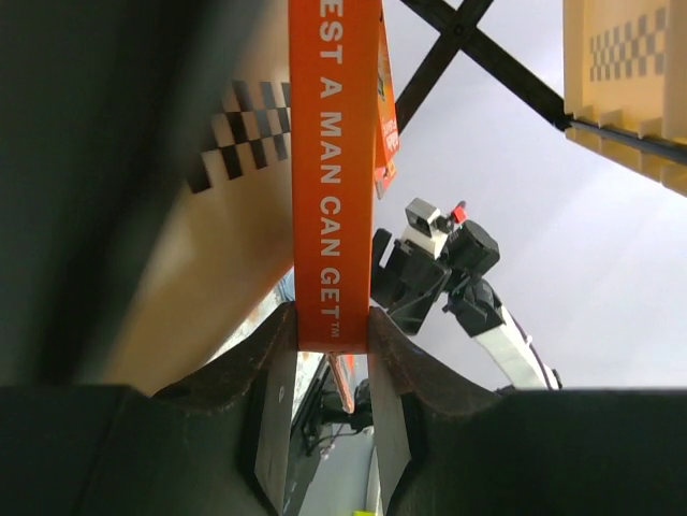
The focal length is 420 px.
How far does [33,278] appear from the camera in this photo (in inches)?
3.49

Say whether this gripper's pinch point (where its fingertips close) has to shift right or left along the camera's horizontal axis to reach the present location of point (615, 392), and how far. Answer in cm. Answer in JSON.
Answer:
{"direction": "right", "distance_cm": 2.4}

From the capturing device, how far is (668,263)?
2.766 ft

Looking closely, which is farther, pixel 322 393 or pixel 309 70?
pixel 322 393

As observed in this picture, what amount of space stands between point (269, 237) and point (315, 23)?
9.1 centimetres

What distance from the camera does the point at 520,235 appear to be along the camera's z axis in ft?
2.953

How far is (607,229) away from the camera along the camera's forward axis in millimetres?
849

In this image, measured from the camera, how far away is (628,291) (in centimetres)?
88.5

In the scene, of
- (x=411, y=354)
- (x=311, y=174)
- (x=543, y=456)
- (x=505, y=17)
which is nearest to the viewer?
(x=543, y=456)

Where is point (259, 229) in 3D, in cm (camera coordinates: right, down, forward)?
(-3.1, -1.3, 17.1)

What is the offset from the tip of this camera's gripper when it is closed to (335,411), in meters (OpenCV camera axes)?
(0.002, 0.273, 0.672)

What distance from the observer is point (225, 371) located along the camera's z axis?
0.085 metres

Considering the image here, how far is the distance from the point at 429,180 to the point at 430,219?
407 mm

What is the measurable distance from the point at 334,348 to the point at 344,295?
20mm

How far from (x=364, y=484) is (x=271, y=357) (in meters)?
1.190

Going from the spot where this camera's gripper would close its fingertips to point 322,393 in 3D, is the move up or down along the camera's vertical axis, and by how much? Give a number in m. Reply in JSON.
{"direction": "down", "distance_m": 0.245}

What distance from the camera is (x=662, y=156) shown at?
0.806 ft

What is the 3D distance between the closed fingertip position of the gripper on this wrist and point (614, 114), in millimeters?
310

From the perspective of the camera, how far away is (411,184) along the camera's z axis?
91.7 cm

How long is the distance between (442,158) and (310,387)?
0.537 metres

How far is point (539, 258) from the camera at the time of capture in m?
0.909

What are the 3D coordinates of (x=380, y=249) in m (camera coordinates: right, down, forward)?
(0.062, -0.016, 0.575)

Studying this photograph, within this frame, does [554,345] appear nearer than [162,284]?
No

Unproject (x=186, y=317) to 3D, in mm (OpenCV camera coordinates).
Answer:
(-47, 17, 131)

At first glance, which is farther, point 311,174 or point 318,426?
point 318,426

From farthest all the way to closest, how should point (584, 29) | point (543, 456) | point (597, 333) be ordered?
point (597, 333), point (584, 29), point (543, 456)

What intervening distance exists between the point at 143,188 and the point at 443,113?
2.717 feet
